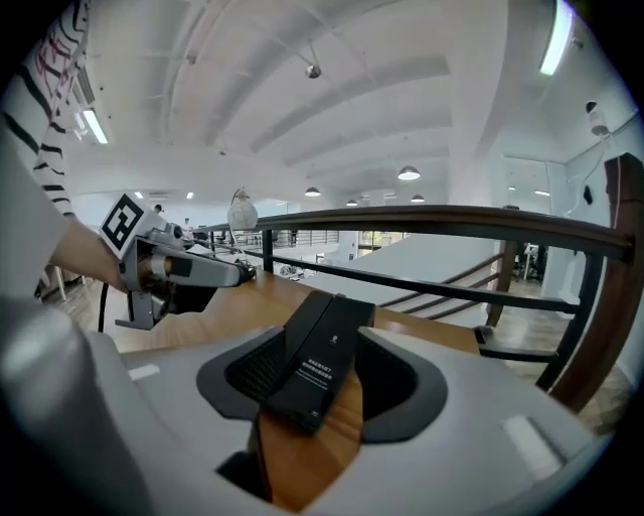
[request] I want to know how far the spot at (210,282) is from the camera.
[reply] 146 mm.
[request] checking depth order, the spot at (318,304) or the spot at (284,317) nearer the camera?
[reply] The spot at (318,304).
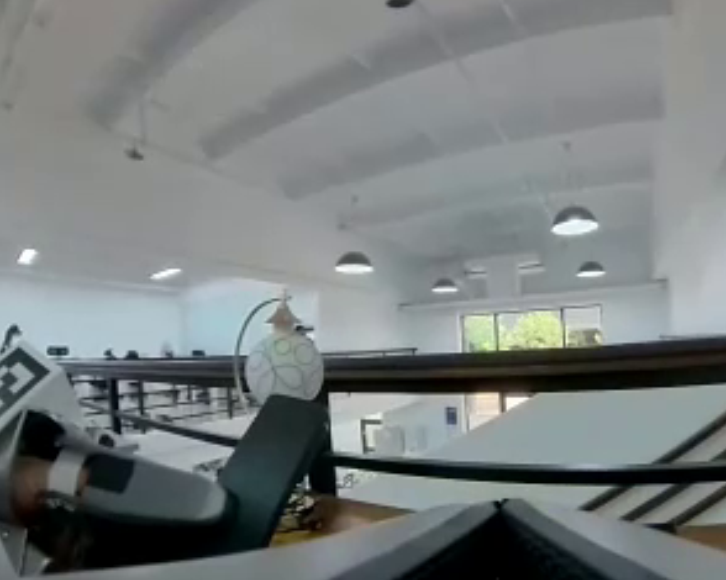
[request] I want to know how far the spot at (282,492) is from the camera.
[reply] 203 mm.
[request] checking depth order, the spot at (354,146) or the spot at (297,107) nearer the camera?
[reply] The spot at (297,107).
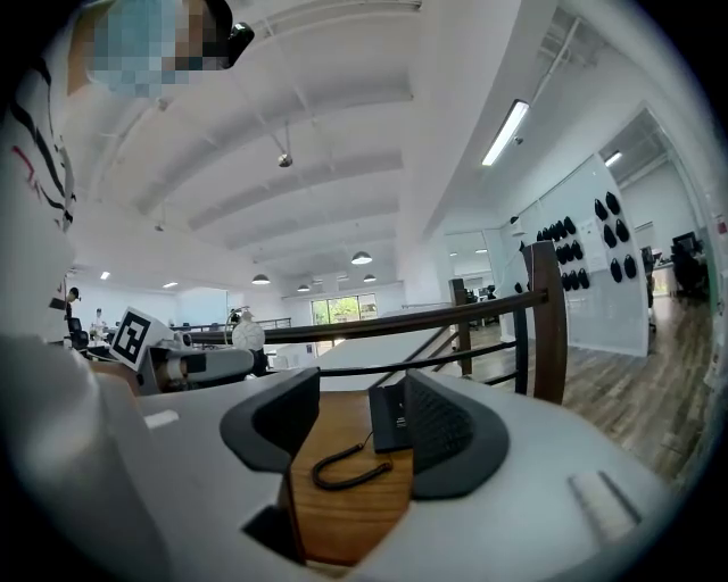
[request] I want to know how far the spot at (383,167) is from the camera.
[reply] 3095 mm.
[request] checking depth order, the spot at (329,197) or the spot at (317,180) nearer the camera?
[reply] The spot at (317,180).
